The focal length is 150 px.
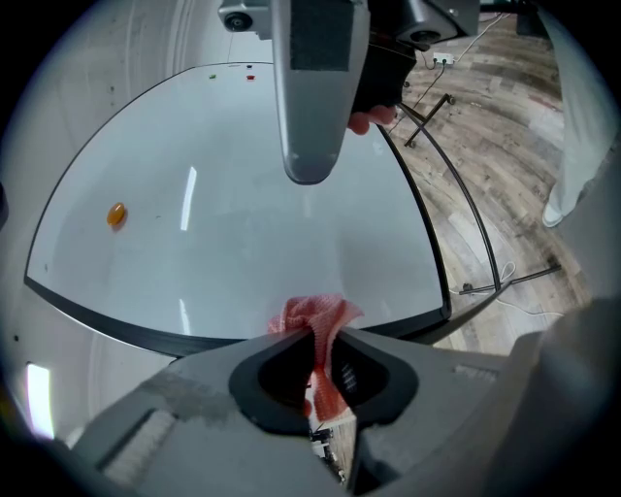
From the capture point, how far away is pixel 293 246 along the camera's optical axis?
13.8 cm

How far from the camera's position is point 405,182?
23.1 cm

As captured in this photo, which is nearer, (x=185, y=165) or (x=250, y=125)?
(x=185, y=165)

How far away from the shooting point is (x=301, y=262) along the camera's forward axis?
0.14 metres

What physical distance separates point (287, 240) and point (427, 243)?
0.21m

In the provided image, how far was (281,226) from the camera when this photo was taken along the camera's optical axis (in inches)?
5.59

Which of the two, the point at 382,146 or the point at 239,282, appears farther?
the point at 382,146

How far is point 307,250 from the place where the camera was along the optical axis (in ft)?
0.46

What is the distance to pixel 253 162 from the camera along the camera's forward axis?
0.527 ft

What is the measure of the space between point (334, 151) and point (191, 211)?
14.8 centimetres

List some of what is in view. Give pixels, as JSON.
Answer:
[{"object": "cloth", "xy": [313, 315]}]

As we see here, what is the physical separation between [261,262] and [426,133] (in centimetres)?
101.1

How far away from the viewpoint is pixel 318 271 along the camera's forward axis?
137 mm

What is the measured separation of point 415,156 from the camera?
1.10 meters

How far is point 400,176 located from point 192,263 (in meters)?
0.34

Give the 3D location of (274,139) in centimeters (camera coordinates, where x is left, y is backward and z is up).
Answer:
(5.8, -18.5, 17.0)

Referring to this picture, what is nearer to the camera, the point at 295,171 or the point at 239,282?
the point at 295,171

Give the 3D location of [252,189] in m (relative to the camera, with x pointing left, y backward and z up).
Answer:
(0.066, -0.147, 0.068)
